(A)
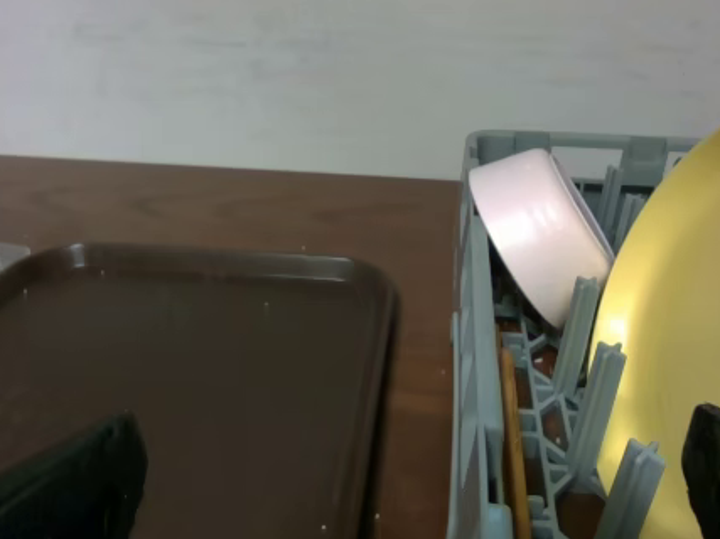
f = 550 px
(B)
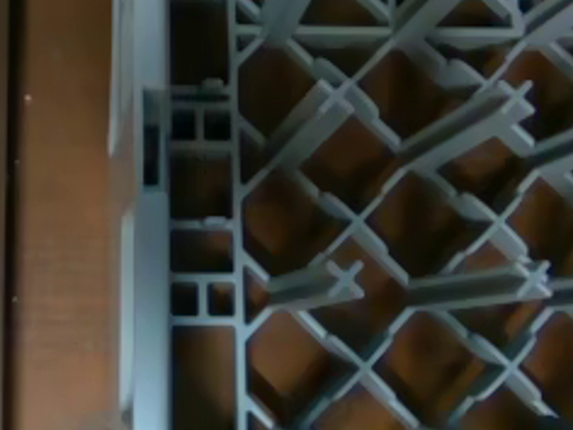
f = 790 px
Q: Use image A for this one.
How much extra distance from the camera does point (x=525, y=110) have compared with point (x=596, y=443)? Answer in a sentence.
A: Point (x=525, y=110) sits 292 millimeters further back.
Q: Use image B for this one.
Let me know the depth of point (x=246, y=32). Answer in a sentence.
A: It's 311 millimeters away.
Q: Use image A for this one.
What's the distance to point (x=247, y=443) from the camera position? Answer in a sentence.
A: Its depth is about 304 millimeters.
